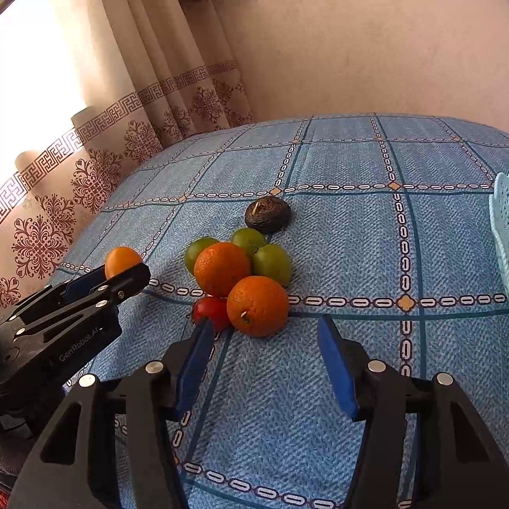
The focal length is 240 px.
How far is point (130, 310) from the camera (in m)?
0.192
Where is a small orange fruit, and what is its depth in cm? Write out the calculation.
Location: (258, 303)
Edge pixels: (226, 306), (288, 306)
Span in the image = 288 − 226 = 62 px
Physical span ≈ 3.7 cm
Depth = focal length × physical span / span in the image = 240 × 3.7 / 62 = 14.3 cm
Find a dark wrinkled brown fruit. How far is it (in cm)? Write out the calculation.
Location: (268, 214)
Edge pixels: (249, 205), (287, 223)
Span in the image = √((287 − 249)² + (223 − 205)²) = 42 px
Physical span ≈ 3.8 cm
Depth = focal length × physical span / span in the image = 240 × 3.8 / 42 = 21.7 cm
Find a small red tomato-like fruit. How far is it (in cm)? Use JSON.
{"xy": [212, 308], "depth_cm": 15.5}
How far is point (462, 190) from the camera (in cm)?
17.4
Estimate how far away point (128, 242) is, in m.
0.260
